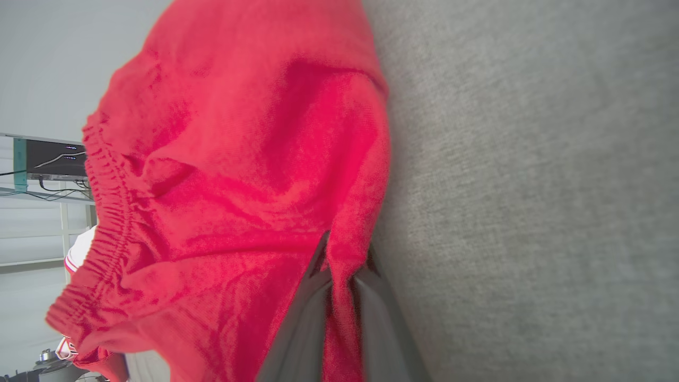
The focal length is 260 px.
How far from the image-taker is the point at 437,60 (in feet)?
0.324

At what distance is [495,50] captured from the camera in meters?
0.087

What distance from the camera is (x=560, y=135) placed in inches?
2.97

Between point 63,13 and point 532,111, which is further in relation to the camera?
point 63,13

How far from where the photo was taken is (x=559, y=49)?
77mm

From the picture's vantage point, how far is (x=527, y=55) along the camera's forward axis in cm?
8.2

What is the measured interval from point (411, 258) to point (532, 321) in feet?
0.132

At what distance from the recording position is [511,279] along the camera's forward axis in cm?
8.1

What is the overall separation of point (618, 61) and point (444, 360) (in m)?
0.107

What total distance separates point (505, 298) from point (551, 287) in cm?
1.3

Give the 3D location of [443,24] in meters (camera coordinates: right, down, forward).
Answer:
(0.040, -0.064, 0.099)

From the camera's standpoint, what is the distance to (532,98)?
8.0 centimetres

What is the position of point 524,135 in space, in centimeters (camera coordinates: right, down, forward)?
(5.8, -1.8, 8.1)

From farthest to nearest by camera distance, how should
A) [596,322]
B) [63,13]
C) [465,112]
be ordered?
[63,13], [465,112], [596,322]

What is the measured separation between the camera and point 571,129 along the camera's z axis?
7.4cm

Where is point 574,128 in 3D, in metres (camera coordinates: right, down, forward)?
(0.068, -0.018, 0.074)

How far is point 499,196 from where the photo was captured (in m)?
0.083

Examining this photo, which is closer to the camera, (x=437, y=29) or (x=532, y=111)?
(x=532, y=111)

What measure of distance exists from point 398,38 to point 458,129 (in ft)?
0.162

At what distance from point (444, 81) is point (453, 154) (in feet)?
0.092

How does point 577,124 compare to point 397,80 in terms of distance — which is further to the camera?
point 397,80

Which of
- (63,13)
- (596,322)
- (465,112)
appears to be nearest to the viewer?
(596,322)

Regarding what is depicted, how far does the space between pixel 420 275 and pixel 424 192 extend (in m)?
0.031
